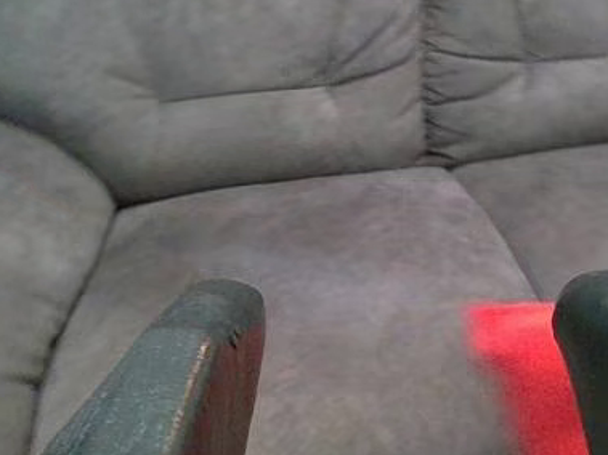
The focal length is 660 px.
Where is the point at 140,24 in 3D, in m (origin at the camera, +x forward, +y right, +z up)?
(0.873, -0.207, 0.259)

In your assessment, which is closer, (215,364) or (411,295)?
(215,364)

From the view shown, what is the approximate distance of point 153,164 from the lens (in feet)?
2.916

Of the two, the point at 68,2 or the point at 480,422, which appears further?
the point at 68,2

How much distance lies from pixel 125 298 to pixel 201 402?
0.647m

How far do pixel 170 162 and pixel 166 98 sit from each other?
0.083 meters

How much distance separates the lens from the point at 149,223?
843 millimetres

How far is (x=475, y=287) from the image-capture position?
64.3 centimetres

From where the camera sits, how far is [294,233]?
756 millimetres

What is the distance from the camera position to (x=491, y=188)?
845 mm

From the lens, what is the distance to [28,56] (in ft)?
2.867

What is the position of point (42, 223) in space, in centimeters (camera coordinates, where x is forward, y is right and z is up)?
(73.5, -28.1, 0.3)

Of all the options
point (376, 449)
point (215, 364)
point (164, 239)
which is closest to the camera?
point (215, 364)

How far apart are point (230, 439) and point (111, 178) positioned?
2.814 feet

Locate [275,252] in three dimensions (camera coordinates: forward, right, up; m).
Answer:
(0.723, -0.030, -0.028)

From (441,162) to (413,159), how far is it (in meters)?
0.045

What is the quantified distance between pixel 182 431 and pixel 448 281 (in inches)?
24.06

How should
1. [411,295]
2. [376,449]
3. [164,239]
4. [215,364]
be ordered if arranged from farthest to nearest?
[164,239] > [411,295] > [376,449] > [215,364]

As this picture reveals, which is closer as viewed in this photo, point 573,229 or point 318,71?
point 573,229

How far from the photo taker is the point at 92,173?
89.4 cm

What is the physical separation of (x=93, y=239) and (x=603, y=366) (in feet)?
2.553

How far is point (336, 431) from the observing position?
52.7 cm

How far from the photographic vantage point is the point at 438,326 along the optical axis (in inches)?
23.46
